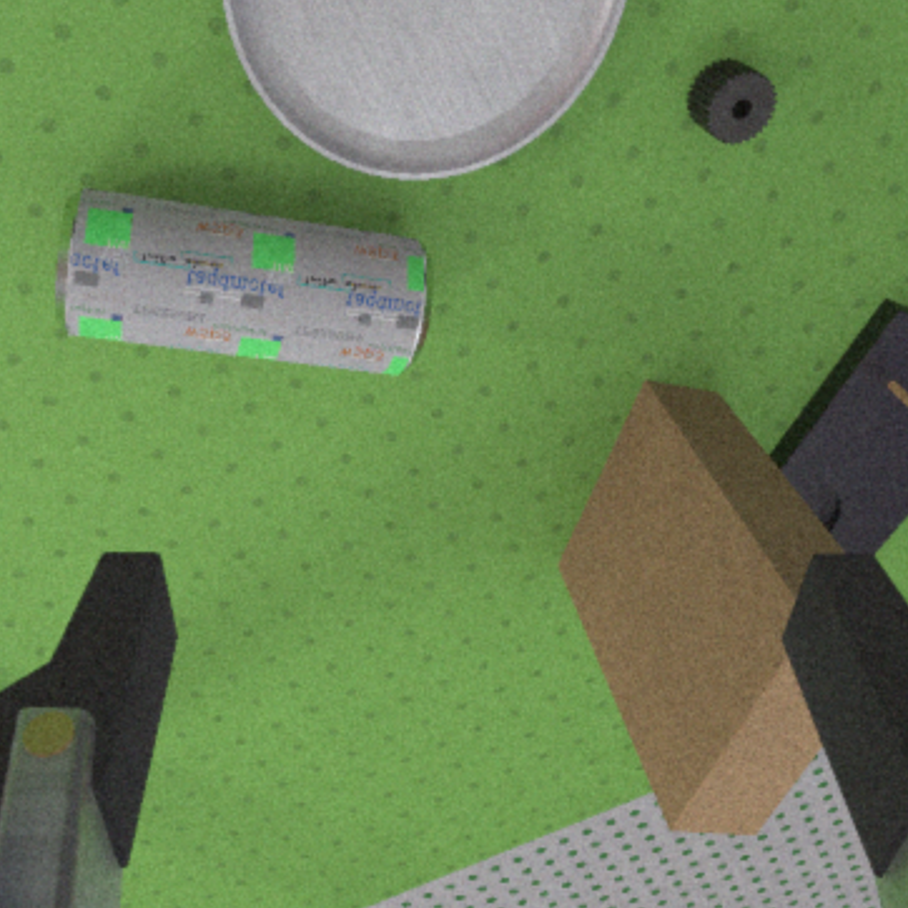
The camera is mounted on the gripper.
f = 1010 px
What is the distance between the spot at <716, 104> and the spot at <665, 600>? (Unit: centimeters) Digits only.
19.5

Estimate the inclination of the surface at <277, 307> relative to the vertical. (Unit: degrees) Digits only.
79

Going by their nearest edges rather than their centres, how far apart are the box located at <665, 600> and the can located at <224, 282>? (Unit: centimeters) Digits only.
12.1

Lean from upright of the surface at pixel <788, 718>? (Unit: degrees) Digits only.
90

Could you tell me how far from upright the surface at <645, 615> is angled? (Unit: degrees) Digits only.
0

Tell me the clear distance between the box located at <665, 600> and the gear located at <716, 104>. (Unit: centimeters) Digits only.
11.4

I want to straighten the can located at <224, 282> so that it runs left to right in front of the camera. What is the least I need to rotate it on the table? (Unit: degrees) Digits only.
15

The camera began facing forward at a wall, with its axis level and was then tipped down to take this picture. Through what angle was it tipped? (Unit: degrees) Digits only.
53

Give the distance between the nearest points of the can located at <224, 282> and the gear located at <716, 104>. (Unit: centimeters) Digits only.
11.3

